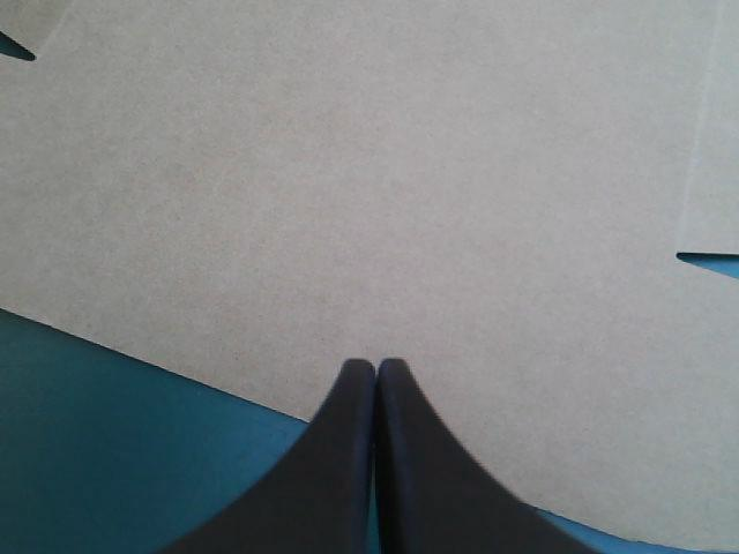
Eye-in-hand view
estimated depth of the spot at pixel [157, 377] ... 0.20 m
the board at pixel [370, 173] depth ... 0.23 m
camera depth of the spot at pixel [132, 476] ... 0.19 m
the spot at pixel [290, 286] observed depth ... 0.21 m
the spot at pixel [29, 395] distance to camera ... 0.20 m
